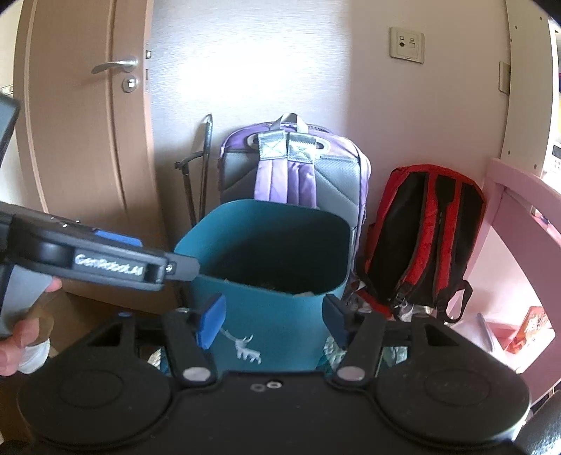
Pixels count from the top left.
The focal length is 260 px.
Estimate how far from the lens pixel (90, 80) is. 54.4 cm
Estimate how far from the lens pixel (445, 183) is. 48.8 cm
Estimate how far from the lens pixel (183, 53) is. 58.0 cm
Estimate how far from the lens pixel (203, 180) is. 72.1 cm
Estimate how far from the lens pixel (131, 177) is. 71.2 cm
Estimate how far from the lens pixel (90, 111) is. 59.9 cm
